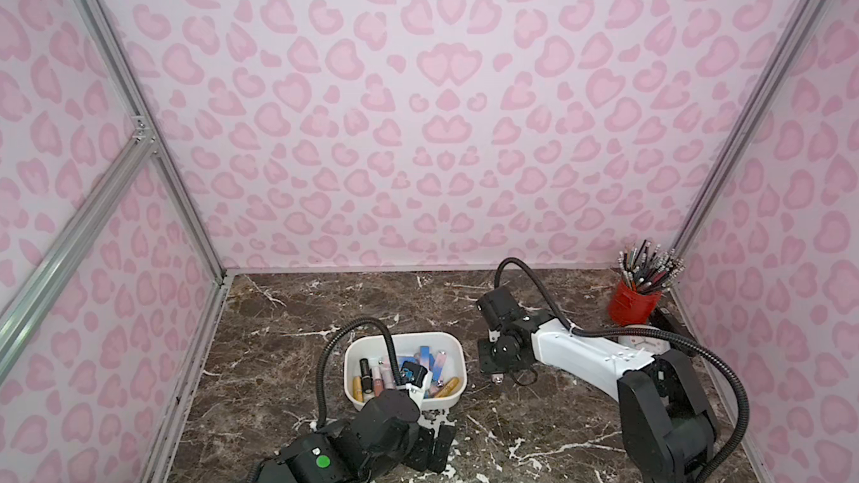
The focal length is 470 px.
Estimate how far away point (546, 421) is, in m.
0.963
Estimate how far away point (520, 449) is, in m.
0.926
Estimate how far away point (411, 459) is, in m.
0.678
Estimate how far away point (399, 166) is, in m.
1.053
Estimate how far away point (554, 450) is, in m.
0.926
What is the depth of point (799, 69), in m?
0.850
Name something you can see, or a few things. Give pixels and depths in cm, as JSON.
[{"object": "red pen holder cup", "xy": [627, 307], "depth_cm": 105.5}, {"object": "bundle of pens", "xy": [646, 269], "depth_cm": 104.7}]
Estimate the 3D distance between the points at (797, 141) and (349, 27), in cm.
84.0
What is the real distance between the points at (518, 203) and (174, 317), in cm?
84.6
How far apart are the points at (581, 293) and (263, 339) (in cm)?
78.1
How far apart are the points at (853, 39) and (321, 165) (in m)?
0.959
